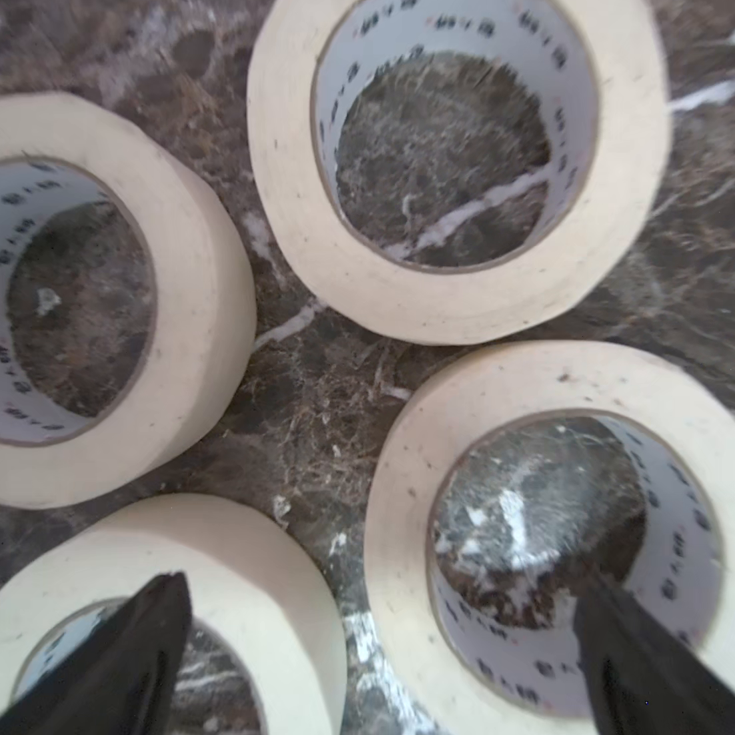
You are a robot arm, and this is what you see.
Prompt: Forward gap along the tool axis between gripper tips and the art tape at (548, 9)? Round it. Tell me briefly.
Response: 0.09m.

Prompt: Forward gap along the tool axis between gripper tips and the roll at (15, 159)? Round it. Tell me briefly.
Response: 0.08m.

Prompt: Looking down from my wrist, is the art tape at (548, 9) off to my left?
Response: no

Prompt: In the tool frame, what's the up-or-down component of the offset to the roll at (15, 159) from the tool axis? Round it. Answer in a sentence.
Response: I'd say 0.07m up.

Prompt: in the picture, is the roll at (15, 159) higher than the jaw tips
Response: Yes.

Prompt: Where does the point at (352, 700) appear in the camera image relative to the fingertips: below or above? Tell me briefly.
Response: In the camera image, the point at (352, 700) is below the fingertips.

